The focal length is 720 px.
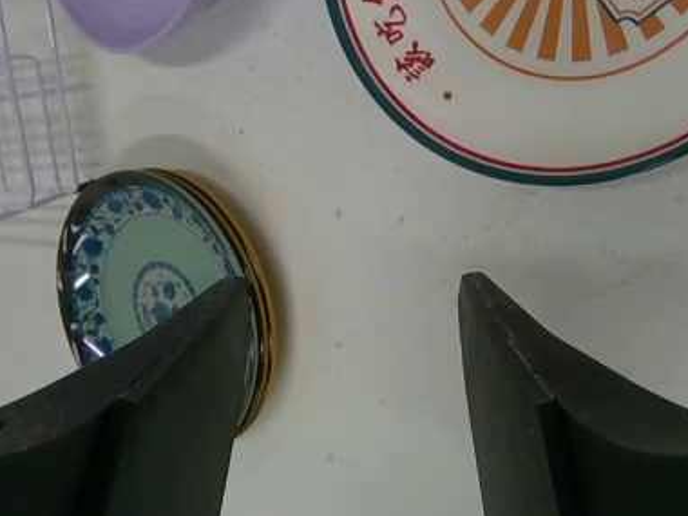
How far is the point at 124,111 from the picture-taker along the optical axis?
394mm

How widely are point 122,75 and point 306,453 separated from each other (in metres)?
0.223

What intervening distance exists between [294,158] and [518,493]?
25.8cm

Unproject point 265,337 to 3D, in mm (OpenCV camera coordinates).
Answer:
(-37, 37, 342)

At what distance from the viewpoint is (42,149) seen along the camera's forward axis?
44.9cm

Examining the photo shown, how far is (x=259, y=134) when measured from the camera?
33.8cm

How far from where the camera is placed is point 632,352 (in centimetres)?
25.6

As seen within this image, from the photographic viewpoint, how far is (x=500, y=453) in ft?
0.323

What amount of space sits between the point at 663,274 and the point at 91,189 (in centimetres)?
28.3

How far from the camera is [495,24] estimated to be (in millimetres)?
242

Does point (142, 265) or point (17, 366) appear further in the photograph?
point (17, 366)

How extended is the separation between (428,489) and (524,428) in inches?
10.27

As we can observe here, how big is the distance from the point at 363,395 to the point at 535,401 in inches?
10.26

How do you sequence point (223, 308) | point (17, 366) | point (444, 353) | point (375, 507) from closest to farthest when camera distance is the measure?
point (223, 308), point (444, 353), point (375, 507), point (17, 366)

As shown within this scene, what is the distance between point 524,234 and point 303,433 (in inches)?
6.37

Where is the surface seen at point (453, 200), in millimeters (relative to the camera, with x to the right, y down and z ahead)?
(44, -23, 285)

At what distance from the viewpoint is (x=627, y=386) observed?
0.086m

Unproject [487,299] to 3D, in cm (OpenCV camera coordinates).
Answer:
(2.5, 0.7, 12.4)

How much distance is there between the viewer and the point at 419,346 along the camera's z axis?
312mm

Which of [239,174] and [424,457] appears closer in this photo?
[424,457]

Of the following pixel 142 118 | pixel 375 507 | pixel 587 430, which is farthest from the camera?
pixel 142 118

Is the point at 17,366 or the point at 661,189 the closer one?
the point at 661,189

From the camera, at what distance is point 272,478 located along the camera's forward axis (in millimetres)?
388
